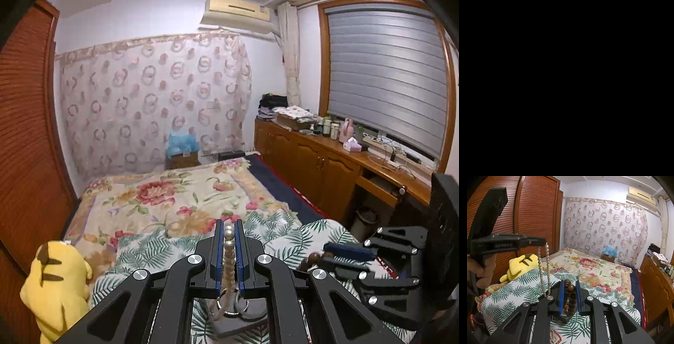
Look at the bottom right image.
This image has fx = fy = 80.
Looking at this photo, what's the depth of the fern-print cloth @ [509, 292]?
0.30 m.
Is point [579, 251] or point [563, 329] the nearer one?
Looks like point [563, 329].
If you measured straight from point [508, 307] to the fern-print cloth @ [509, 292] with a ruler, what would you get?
~0.10 m
